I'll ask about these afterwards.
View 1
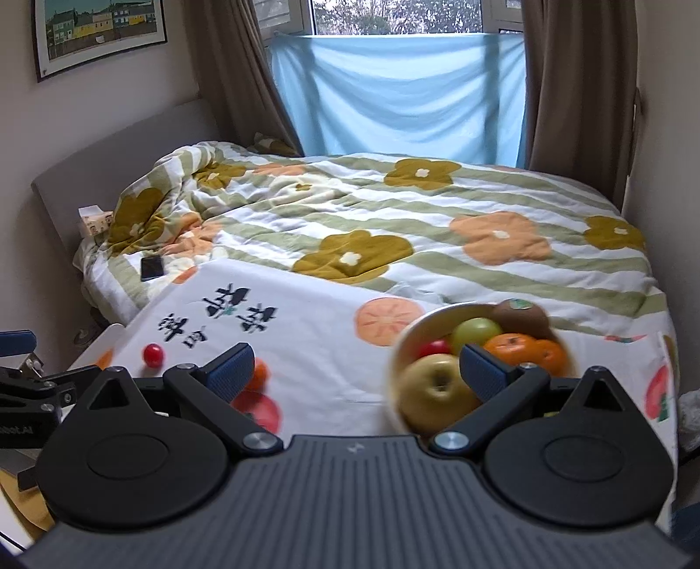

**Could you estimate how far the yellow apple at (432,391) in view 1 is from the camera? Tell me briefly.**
Roughly 0.24m.

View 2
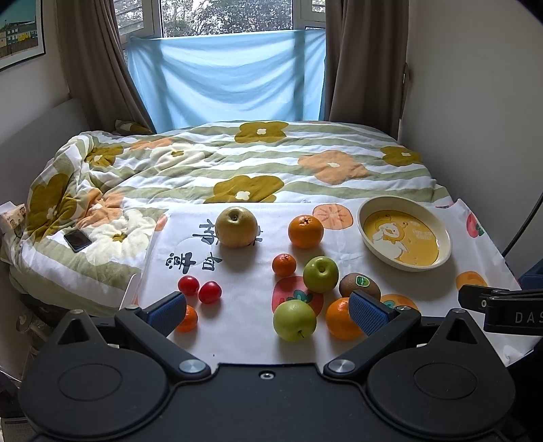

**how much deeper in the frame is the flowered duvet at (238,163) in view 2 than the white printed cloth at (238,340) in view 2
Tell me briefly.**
0.72m behind.

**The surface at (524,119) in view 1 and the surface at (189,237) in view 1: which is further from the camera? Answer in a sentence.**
The surface at (524,119) in view 1, it's more distant.

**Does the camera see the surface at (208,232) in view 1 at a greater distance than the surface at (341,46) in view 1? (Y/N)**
N

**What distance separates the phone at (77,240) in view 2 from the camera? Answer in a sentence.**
It's roughly 0.71m from the lens.

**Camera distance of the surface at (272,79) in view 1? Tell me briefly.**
1.49m, roughly.

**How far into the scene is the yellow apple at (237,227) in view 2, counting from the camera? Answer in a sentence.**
I'd estimate 0.40m.

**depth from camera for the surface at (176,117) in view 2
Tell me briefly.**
Roughly 1.54m.

